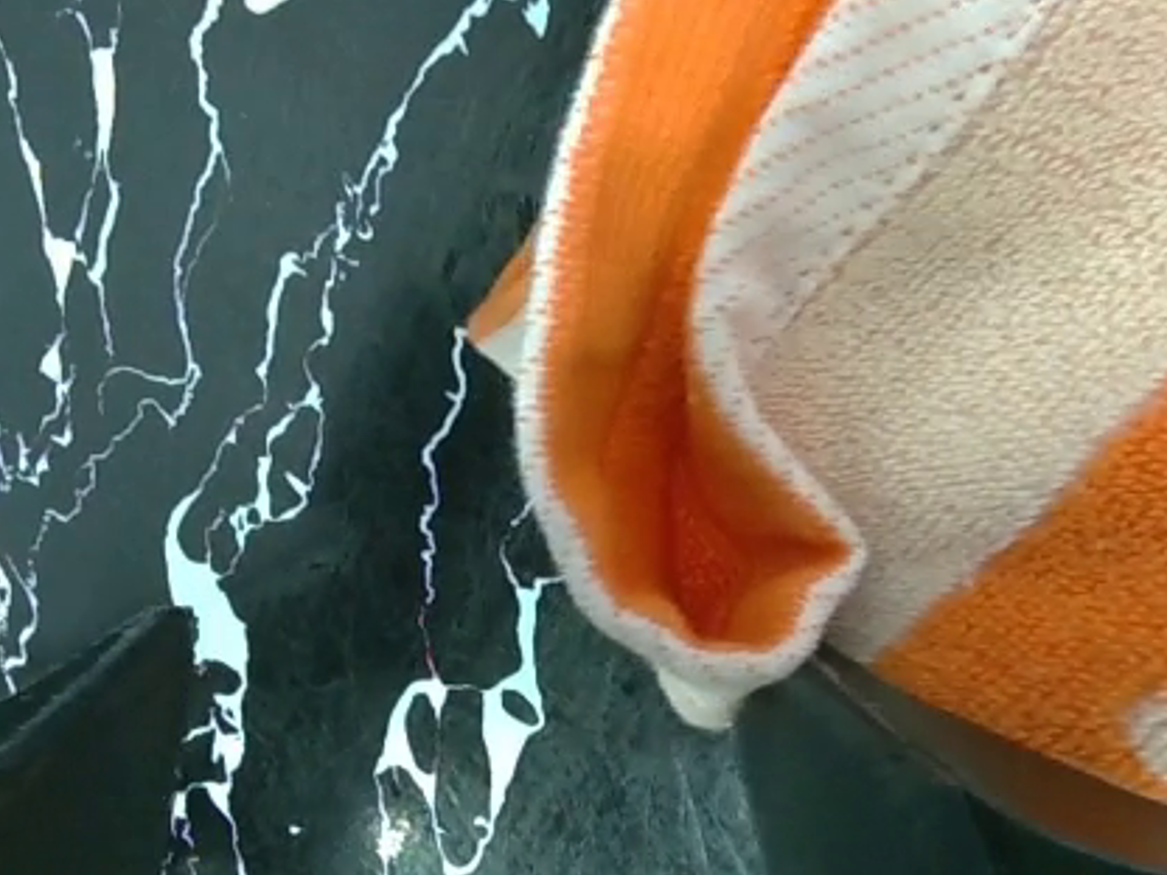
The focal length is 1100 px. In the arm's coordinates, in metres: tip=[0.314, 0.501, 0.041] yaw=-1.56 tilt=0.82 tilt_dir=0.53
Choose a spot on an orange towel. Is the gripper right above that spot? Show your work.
Orange towel: pixel (921, 321)
Where the gripper would land: (533, 592)
Gap right in the image: about 0.056 m
Gap up in the image: about 0.043 m
Image right, in the arm's axes = (cos(yaw), sin(yaw)) = (cos(-1.56), sin(-1.56)) = (0.011, -1.000)
Image up, in the arm's axes = (-sin(yaw), cos(yaw)) = (1.000, 0.011)
Move = gap right * image right + gap up * image up = 0.056 * (0.011, -1.000) + 0.043 * (1.000, 0.011) = (0.044, -0.056) m
New position = tip + move = (0.314, 0.501) + (0.044, -0.056) = (0.358, 0.445) m
Length of the move = sqrt(0.044^2 + (-0.056)^2) = 0.071 m
Lined up (within 0.02 m)? 0.071 >= 0.02, so no
